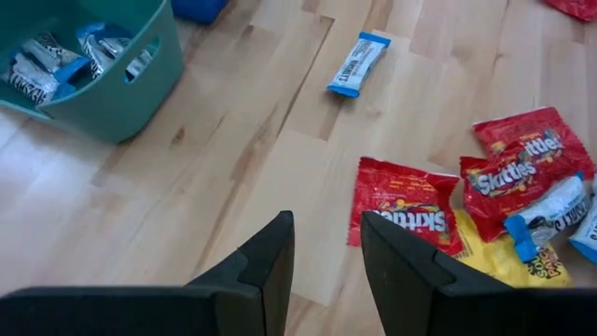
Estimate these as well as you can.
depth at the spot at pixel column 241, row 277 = 6.1 cm
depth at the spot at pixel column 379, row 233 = 8.7 cm
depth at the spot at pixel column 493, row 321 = 4.3 cm
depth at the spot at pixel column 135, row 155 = 26.2 cm
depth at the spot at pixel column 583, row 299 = 3.5 cm
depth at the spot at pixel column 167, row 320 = 3.6 cm
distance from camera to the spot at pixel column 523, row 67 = 30.9 cm
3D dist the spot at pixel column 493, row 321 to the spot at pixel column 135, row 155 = 28.1 cm
